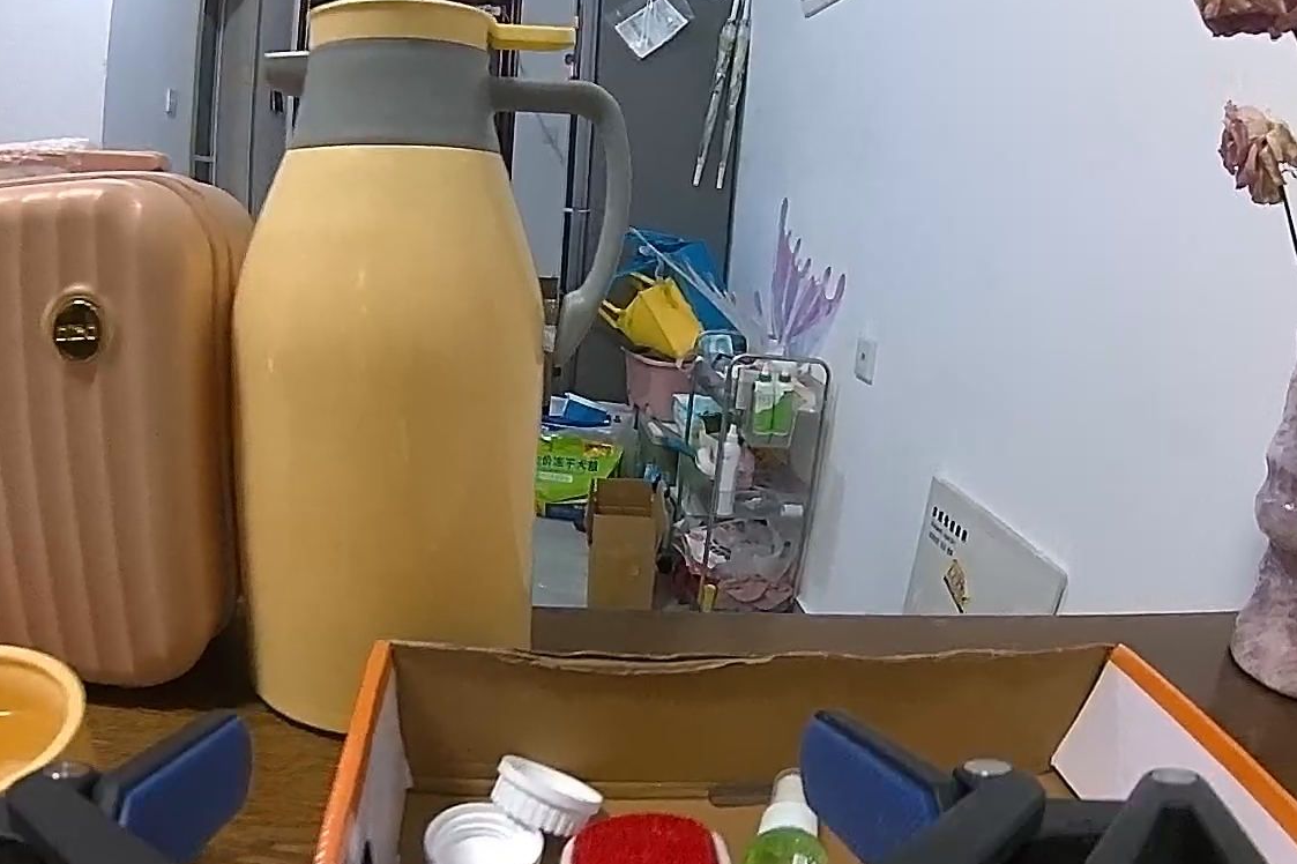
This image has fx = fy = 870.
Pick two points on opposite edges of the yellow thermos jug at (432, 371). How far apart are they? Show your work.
Actual span: about 13.4 cm
Edges: (234, 346), (544, 386)
Span in pixels = sqrt((544 - 234)^2 + (386 - 346)^2) = 313 px
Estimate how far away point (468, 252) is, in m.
0.332
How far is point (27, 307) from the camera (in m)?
0.304
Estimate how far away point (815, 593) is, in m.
1.959
